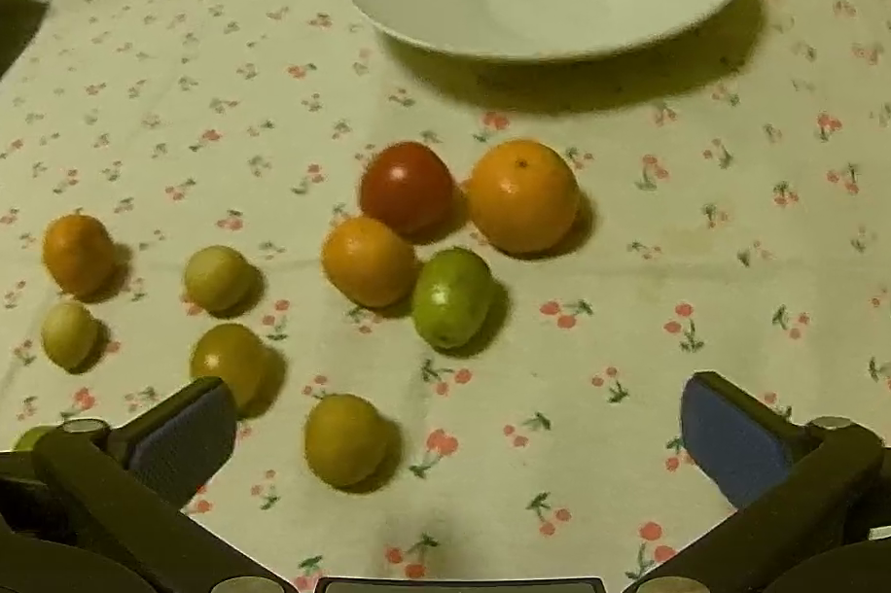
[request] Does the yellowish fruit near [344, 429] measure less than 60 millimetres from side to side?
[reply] Yes.
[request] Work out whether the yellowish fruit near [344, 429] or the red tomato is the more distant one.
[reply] The red tomato.
